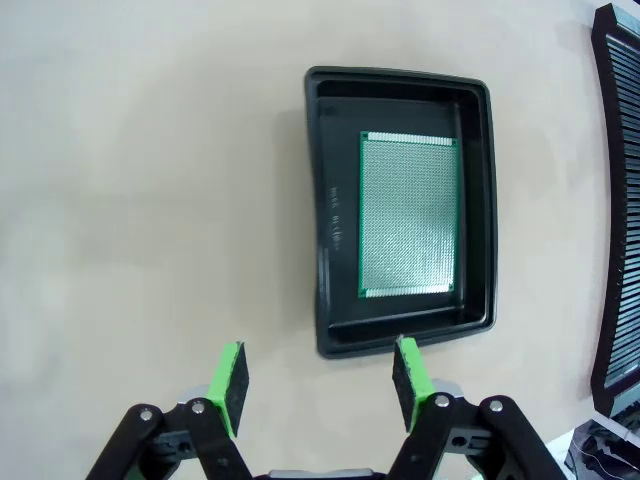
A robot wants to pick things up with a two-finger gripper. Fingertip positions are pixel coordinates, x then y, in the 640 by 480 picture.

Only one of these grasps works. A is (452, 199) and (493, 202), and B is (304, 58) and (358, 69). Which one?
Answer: A

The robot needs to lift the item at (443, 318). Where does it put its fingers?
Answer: [[272, 202], [353, 209]]

